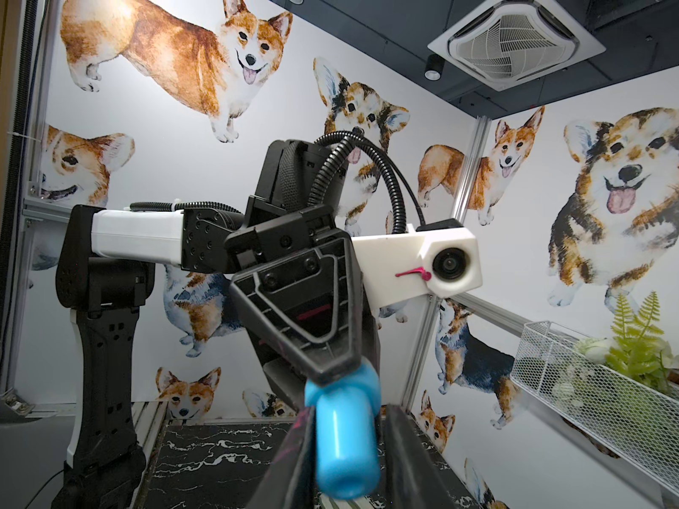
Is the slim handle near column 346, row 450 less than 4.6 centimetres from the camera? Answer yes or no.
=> no
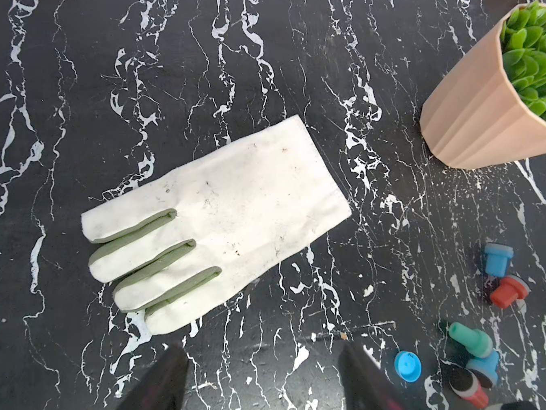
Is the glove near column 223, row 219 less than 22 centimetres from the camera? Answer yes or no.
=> no
